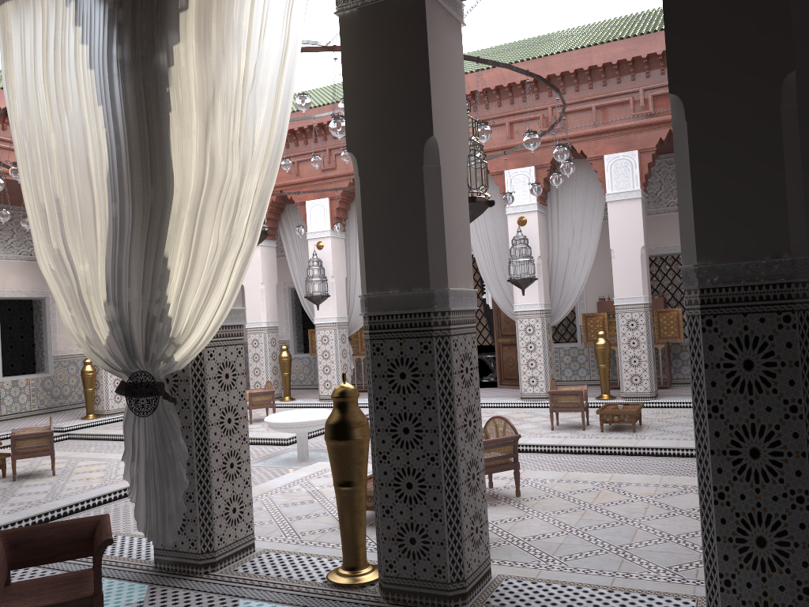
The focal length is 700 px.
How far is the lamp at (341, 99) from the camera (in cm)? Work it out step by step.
Edge pixels: (336, 58), (339, 107)
Real size ~ 25.5 cm
Size in pixels = sqrt((339 - 336)**2 + (107 - 58)**2) = 49 px
Depth = focal length * real size / size in pixels = 700 * 25.5 / 49 = 364.3 cm
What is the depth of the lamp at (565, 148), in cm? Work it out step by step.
Edge pixels: (563, 113), (574, 170)
Real size ~ 31.1 cm
Size in pixels = sqrt((574 - 563)**2 + (170 - 113)**2) = 58 px
Depth = focal length * real size / size in pixels = 700 * 31.1 / 58 = 375.3 cm
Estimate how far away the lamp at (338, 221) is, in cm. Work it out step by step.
Edge pixels: (338, 190), (335, 231)
Real size ~ 32.6 cm
Size in pixels = sqrt((338 - 335)**2 + (231 - 190)**2) = 41 px
Depth = focal length * real size / size in pixels = 700 * 32.6 / 41 = 556.6 cm
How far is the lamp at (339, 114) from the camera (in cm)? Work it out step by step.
Edge pixels: (335, 79), (335, 138)
Real size ~ 22.7 cm
Size in pixels = 138 - 79 = 59 px
Depth = focal length * real size / size in pixels = 700 * 22.7 / 59 = 269.3 cm
